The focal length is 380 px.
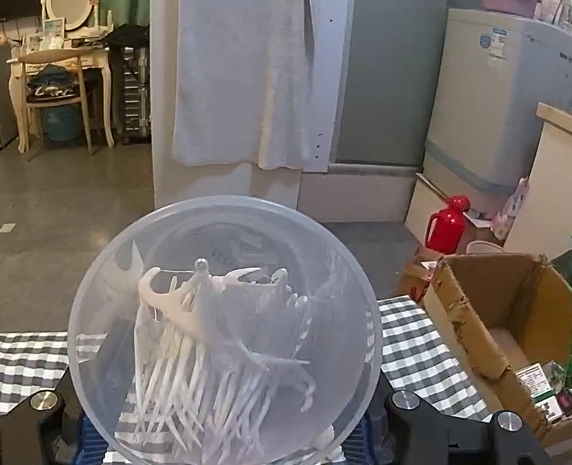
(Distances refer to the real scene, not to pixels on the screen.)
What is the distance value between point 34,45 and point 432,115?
2.559 metres

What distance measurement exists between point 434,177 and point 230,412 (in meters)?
1.687

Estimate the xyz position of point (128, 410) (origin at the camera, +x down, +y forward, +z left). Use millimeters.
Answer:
(40, 72, 34)

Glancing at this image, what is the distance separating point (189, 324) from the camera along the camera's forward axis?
0.260 feet

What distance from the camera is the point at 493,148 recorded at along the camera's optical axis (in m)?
1.220

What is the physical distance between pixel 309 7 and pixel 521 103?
2.728 feet

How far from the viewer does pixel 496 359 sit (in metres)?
0.318

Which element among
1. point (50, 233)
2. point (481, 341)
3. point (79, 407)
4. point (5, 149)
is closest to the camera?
point (79, 407)

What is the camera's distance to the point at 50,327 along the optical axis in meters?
0.988

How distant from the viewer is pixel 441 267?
0.446 meters

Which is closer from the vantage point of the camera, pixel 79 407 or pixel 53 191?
pixel 79 407

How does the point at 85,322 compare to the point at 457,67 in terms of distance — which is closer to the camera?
the point at 85,322

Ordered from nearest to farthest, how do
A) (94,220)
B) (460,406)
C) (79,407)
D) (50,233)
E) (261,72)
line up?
(79,407)
(460,406)
(261,72)
(50,233)
(94,220)

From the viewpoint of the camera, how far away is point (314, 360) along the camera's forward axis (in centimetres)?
8.3

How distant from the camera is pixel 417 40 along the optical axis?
141.3cm

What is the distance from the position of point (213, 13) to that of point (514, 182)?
4.121 ft

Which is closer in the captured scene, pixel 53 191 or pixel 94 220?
pixel 94 220

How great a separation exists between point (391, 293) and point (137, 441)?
4.585ft

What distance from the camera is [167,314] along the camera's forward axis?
0.262ft

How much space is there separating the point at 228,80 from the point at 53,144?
1.857 metres

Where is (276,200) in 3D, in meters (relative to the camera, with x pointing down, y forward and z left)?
(-0.135, 1.608, 0.040)

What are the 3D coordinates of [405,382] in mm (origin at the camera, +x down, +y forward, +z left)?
(141, 329, -118)

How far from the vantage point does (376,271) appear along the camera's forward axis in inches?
58.74
